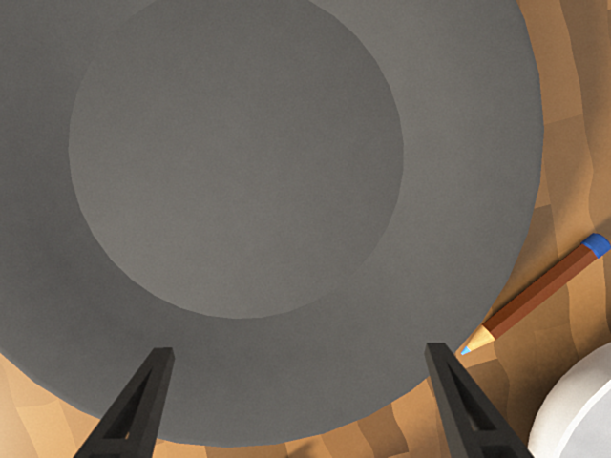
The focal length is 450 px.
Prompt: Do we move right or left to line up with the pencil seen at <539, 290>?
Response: right

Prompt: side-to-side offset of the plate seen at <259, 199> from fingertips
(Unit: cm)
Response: left 1.7cm

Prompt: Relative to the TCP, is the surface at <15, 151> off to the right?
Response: no

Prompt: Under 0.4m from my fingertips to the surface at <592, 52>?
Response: yes

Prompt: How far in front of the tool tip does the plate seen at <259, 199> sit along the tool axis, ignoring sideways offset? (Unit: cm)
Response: 9.8cm

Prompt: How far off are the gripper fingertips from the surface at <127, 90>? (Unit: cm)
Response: 13.8cm

